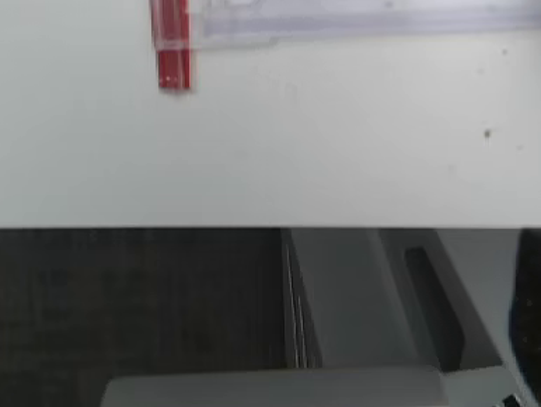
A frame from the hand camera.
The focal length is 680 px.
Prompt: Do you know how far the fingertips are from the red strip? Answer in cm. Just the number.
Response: 10.8

